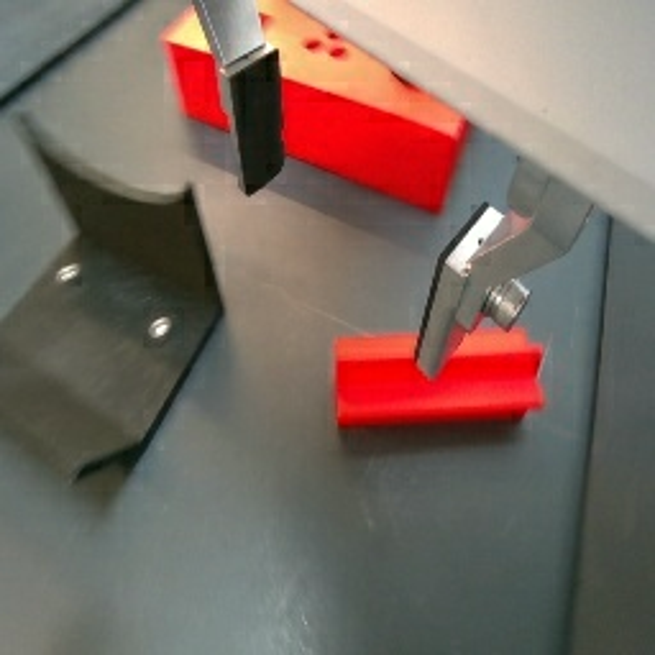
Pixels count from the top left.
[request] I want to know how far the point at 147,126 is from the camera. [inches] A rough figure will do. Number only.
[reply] 13
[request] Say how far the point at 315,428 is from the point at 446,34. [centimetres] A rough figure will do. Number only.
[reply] 17
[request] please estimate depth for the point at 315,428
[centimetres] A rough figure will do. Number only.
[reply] 21
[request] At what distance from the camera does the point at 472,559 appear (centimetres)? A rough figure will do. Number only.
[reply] 18
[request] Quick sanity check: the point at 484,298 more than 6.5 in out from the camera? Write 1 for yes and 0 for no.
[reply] 0
